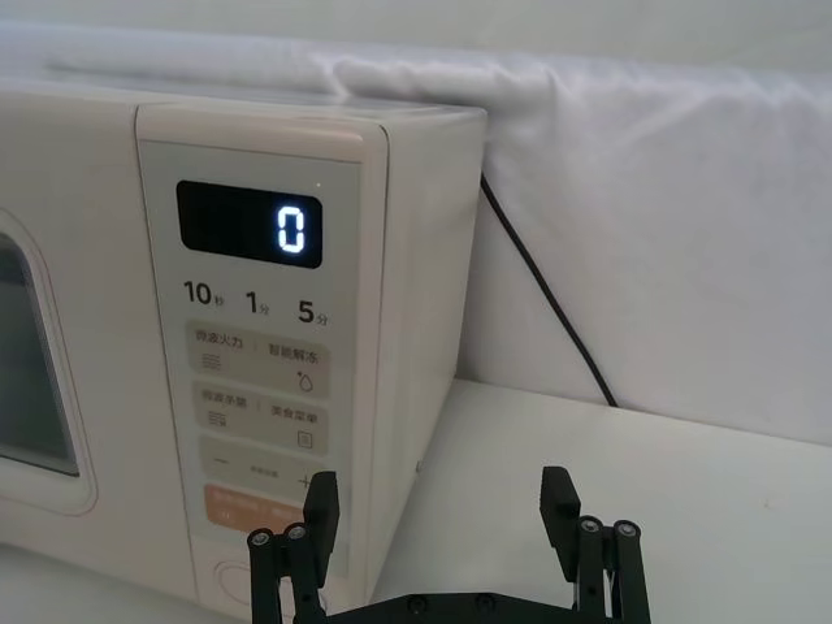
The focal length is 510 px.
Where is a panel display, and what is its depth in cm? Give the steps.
Location: (267, 226)
Opposite edges: (245, 256), (253, 190)
Span in pixels = sqrt((253 - 245)^2 + (256 - 190)^2) = 66 px
Real span: about 2.3 cm
Depth = focal length * real span / span in pixels = 510 * 2.3 / 66 = 17.8 cm
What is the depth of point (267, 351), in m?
0.188
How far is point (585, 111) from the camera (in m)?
0.395
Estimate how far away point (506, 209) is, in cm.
44.4
